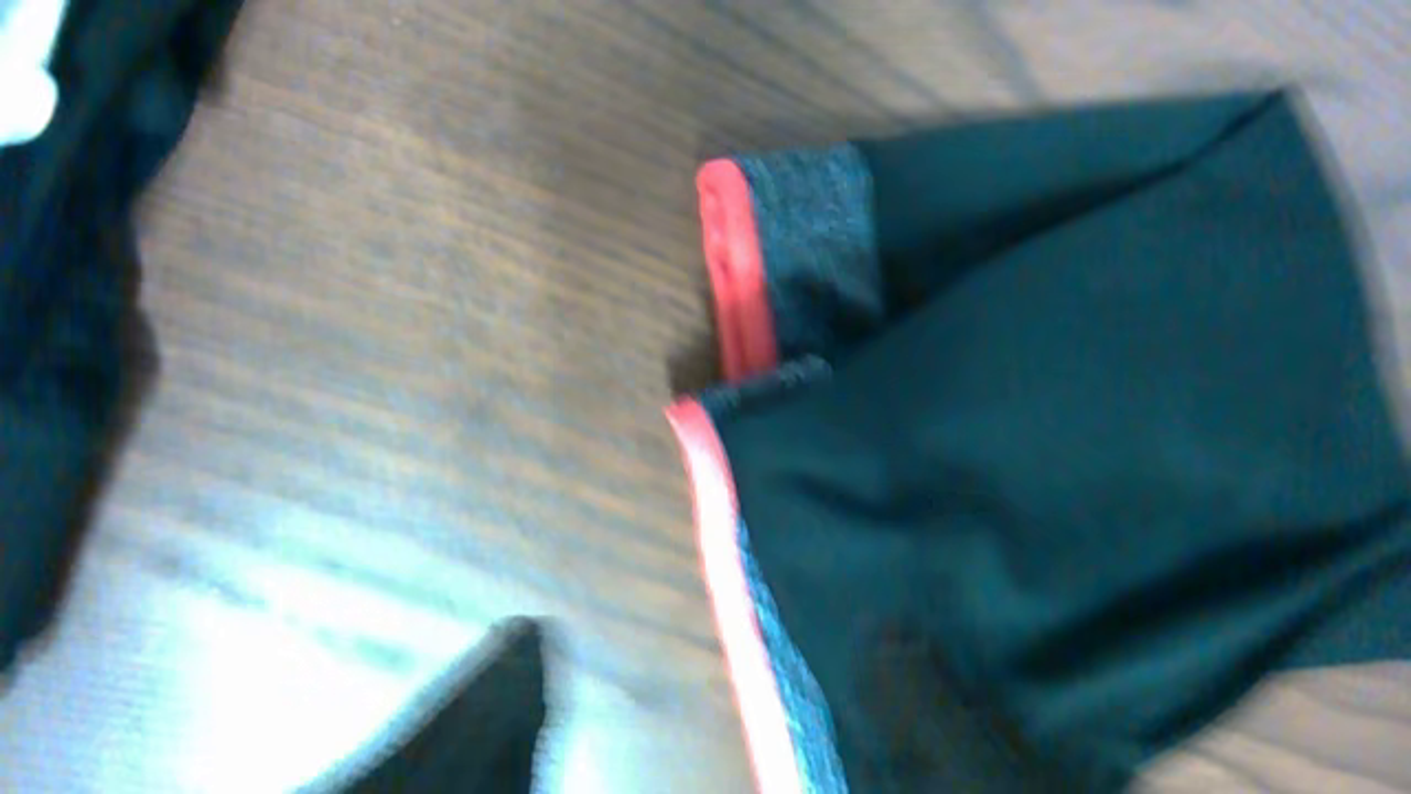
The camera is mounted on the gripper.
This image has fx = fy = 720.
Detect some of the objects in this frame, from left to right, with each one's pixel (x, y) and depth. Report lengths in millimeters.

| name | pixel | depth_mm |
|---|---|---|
| black cloth | [128, 73] | 151 |
| dark green cloth | [1107, 446] | 249 |

